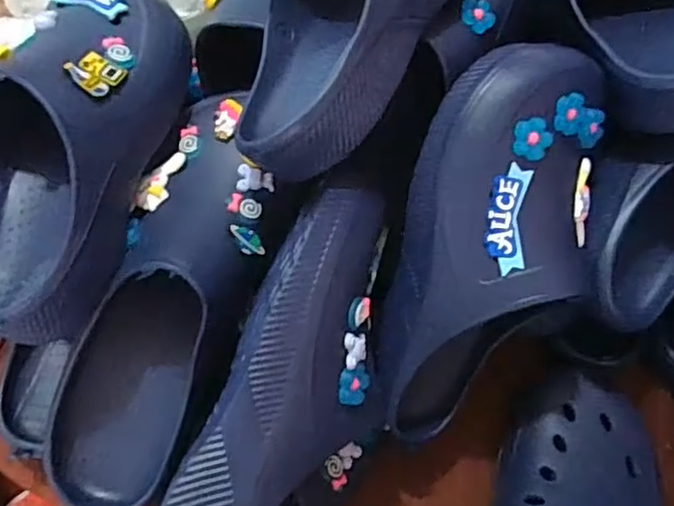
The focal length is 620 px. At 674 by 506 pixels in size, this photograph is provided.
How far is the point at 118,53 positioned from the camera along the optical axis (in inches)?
15.38

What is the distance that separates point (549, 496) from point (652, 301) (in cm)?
15.1

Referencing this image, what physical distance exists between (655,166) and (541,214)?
0.330 ft

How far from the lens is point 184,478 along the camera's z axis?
32.2cm

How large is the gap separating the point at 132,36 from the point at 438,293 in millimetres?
261

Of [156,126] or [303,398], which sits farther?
[156,126]

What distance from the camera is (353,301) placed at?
0.36 metres

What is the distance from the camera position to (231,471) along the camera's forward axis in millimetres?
324

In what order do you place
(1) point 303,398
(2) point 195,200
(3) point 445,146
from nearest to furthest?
1. (1) point 303,398
2. (3) point 445,146
3. (2) point 195,200

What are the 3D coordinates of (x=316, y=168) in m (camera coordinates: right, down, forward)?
(-0.012, -0.049, 0.356)

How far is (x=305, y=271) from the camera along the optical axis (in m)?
0.34

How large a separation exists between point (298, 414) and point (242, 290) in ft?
0.32

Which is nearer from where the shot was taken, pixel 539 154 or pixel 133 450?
pixel 539 154

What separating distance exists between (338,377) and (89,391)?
0.778 ft

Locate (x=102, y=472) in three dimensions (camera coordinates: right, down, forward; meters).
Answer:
(-0.156, 0.144, 0.426)

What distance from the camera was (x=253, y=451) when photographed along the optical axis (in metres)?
0.33

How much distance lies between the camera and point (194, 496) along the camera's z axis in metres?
0.32

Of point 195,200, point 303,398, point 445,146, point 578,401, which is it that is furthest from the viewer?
point 578,401

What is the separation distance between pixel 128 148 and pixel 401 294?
0.20 m

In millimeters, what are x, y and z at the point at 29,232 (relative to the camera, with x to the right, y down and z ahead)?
(-199, -14, 406)

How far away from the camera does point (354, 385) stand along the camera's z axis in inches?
14.36

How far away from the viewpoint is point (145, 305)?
19.74 inches

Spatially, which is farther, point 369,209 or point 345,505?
point 345,505
